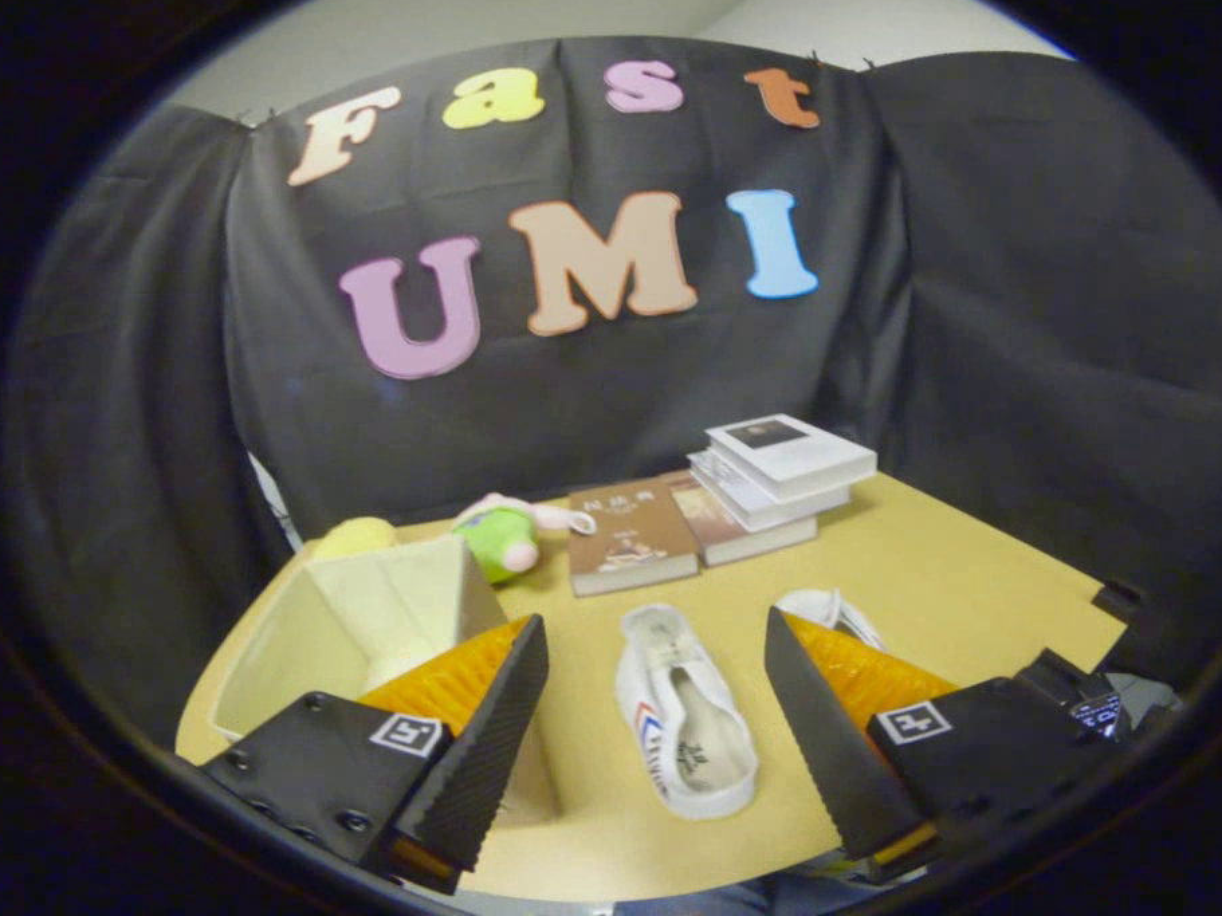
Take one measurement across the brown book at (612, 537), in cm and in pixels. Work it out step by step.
True span ≈ 16.7 cm
Edge pixels: (569, 545), (686, 524)
Span in the image = √((686 - 569)² + (545 - 524)²) = 119 px
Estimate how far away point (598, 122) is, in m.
0.739
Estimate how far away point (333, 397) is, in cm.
79.1
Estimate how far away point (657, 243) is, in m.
0.871
